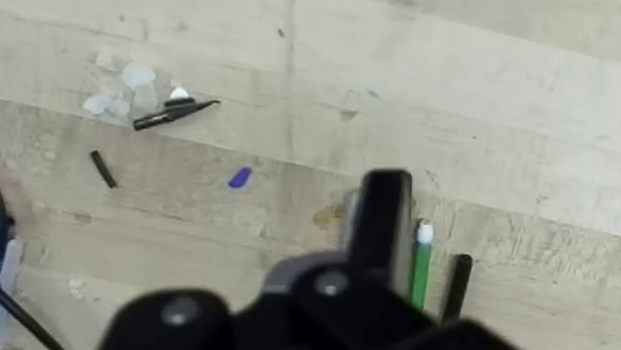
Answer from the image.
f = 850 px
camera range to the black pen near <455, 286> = 0.45 m
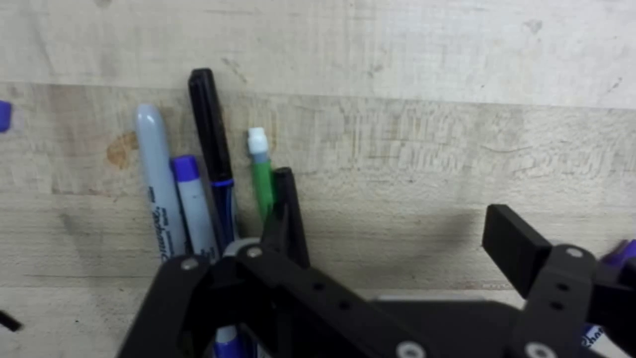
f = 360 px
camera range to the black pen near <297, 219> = 0.16 m
